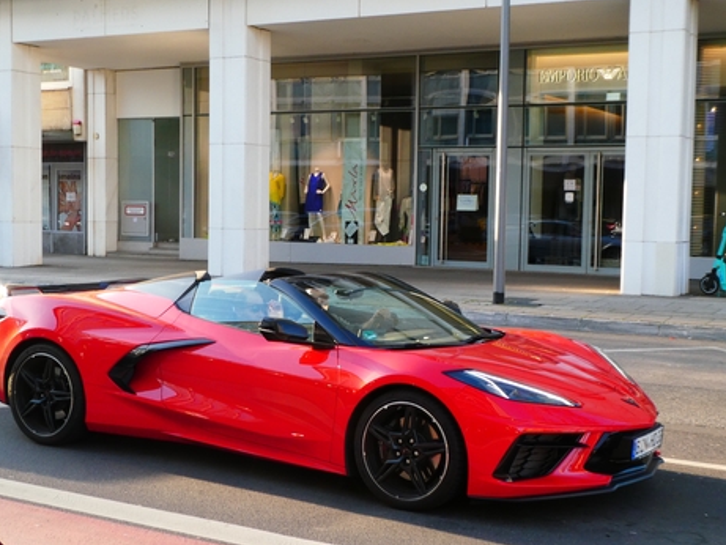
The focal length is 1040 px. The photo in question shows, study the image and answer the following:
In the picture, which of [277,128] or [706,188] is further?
[277,128]

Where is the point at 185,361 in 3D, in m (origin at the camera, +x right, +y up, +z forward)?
(-1.07, -0.53, 6.22)

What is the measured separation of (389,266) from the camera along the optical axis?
23692 millimetres

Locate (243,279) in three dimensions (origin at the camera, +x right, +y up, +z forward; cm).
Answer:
(-75, -4, 656)

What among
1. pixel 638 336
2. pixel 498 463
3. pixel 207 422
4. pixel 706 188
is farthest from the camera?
pixel 706 188

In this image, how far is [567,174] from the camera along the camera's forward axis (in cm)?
2249

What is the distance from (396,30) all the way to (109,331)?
49.4 feet

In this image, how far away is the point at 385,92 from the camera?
24.3 metres

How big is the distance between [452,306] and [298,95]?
1899 centimetres

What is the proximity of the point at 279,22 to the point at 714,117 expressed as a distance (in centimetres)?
882

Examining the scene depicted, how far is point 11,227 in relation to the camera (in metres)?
22.7

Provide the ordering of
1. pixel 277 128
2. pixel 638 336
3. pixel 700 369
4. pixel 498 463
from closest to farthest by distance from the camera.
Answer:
pixel 498 463, pixel 700 369, pixel 638 336, pixel 277 128

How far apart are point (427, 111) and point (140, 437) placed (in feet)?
59.7

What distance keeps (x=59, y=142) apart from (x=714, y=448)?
24.4 meters

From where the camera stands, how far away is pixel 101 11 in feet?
69.8

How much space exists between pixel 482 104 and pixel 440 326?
17.4 meters

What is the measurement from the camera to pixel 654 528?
5314 millimetres

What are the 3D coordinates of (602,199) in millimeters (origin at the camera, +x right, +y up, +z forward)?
(5035, 1539, 22053)

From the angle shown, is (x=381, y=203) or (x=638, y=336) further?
(x=381, y=203)

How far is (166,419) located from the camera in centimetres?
630

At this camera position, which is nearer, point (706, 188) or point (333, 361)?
point (333, 361)

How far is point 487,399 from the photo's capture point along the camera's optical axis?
5.23m

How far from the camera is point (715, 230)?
2103cm
